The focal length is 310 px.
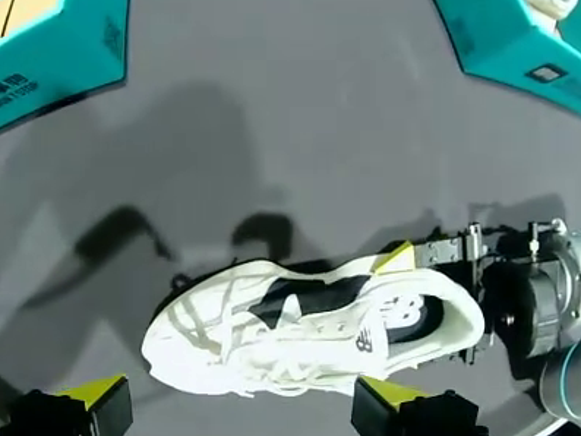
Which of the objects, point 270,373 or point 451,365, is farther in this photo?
point 451,365

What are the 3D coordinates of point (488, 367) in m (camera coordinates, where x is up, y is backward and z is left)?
(-0.189, -0.328, -0.282)

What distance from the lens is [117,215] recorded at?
27.8 cm

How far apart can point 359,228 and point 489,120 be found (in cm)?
23.8

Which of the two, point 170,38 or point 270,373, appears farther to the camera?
point 170,38

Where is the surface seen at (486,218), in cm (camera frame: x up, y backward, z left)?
(0.9, -32.4, -23.9)

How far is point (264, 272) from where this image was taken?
0.275 metres

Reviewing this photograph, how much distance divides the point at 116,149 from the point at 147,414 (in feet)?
0.989

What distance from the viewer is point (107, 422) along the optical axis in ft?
0.220

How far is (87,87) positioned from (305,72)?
0.233 metres

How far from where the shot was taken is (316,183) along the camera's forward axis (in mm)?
300

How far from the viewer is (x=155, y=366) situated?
22.7cm

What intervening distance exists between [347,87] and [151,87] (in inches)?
7.95

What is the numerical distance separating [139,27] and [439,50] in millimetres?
355

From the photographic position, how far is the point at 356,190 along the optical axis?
304mm

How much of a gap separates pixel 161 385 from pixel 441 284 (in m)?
0.299

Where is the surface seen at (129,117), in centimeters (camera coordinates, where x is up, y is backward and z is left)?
(11.1, -27.9, 16.1)

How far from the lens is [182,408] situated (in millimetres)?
283

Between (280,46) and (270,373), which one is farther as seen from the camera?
(280,46)

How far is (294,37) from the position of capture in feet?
0.980

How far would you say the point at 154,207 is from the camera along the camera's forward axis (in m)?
0.282
